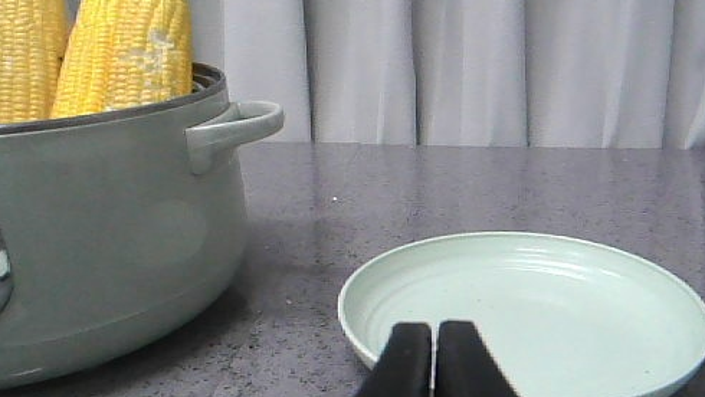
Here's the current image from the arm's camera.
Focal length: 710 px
Suppose you drive the end effector forward by 20 centimeters. Would you still come up short of the cream plate seen at 594,332? Answer yes or no.
Answer: yes
Please give the horizontal and the vertical move that line up the jaws with the corn seen at 28,25.
Answer: Slide 25.2 centimeters left and 1.1 centimeters up.
I need to center on the cream plate seen at 594,332. Shift left or right?
Answer: Right, that's it.
Is the gripper going to be short of the corn seen at 28,25 even after moving 10 centimeters in the direction it points? Answer yes or no.
Answer: yes
